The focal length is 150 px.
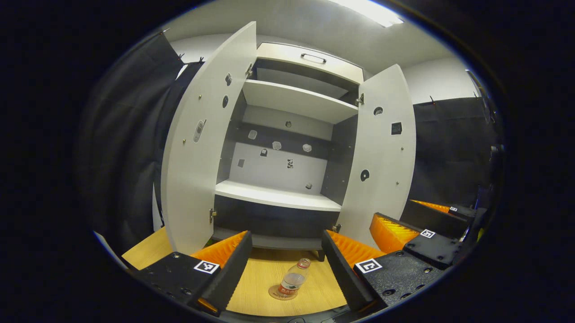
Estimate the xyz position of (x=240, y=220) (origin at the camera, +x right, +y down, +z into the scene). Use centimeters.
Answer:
(-21.8, 30.0, 59.9)

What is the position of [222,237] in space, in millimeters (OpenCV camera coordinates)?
(-234, 306, 421)

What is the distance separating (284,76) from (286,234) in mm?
845

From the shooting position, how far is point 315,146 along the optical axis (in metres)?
0.768

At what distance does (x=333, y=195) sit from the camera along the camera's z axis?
61.7 cm

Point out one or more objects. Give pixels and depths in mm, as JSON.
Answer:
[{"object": "cabinet", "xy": [288, 147], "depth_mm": 750}]

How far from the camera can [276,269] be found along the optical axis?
0.424 metres

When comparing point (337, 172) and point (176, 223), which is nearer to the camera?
point (176, 223)

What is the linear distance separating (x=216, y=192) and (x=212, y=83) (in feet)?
1.193

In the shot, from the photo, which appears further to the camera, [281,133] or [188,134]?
[281,133]

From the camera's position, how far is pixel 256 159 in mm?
725

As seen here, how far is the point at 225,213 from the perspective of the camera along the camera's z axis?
1.862ft

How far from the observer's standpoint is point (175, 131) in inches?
6.72

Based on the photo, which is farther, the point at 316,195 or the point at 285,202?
the point at 316,195

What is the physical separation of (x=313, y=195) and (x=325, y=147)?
30.9 centimetres

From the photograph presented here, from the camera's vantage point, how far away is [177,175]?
0.197 metres

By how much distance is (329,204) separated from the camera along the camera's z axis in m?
0.539

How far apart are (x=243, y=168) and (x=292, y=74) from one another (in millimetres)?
587
